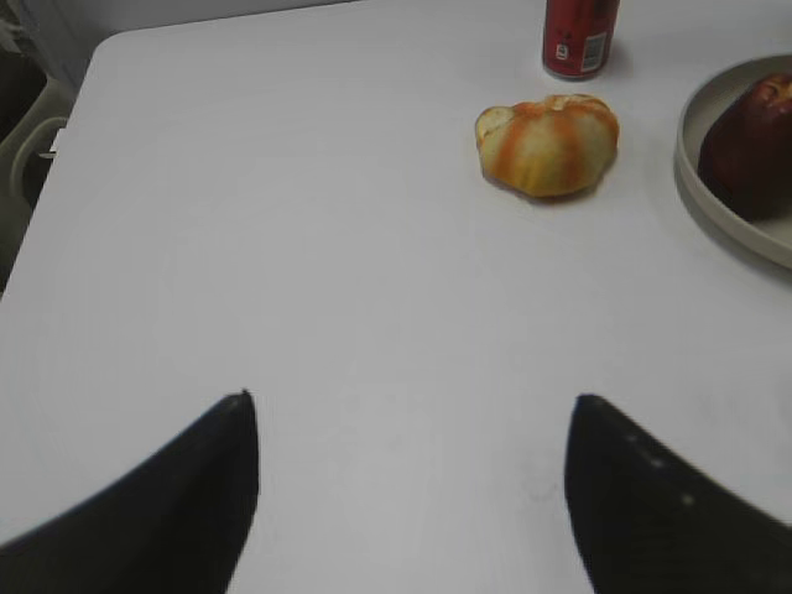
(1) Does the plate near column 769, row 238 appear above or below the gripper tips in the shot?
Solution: Above
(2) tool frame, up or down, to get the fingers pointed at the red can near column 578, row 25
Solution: Up
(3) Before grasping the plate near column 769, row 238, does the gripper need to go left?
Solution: No
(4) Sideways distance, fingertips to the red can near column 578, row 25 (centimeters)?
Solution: 13.3 cm to the right
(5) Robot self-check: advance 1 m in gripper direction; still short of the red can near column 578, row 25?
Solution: No
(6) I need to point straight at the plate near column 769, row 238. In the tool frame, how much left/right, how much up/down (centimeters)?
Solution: 21.2 cm to the right / 3.4 cm down
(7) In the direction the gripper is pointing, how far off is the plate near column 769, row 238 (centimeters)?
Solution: 24.0 cm
